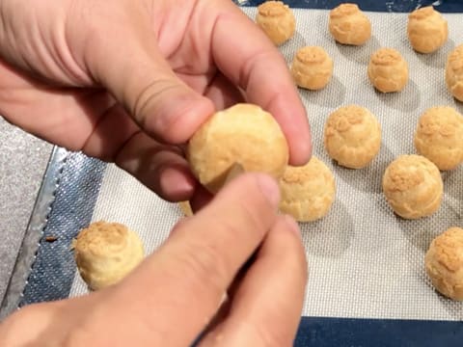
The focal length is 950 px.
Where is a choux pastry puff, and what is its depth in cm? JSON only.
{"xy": [237, 146], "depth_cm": 37.5}
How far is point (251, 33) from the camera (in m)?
0.431
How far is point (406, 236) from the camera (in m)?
0.532
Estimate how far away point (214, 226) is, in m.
0.313
